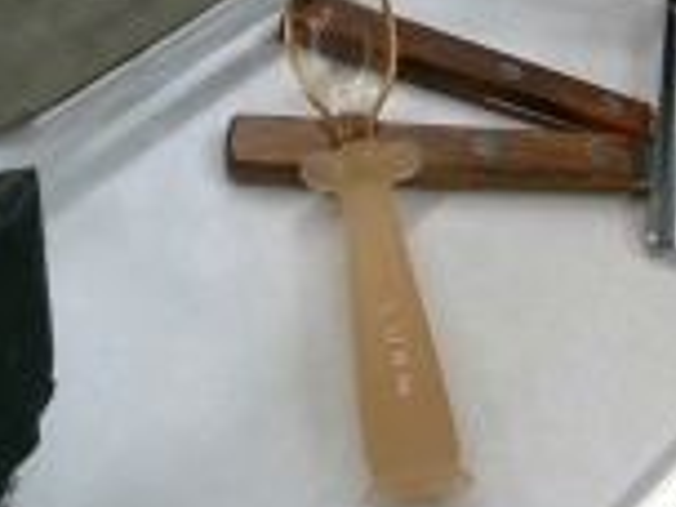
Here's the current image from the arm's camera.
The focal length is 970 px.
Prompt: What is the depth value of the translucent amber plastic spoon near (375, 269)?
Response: 20.2 centimetres

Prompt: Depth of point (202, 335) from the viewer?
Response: 21.0 centimetres

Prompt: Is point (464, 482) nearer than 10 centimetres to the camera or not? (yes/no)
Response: no

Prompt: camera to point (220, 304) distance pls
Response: 21.4 centimetres

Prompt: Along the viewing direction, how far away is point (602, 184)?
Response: 23.3 centimetres

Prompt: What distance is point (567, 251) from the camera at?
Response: 23.0 centimetres

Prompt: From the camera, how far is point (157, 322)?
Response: 21.0 centimetres

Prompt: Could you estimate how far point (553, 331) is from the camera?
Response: 21.8 centimetres

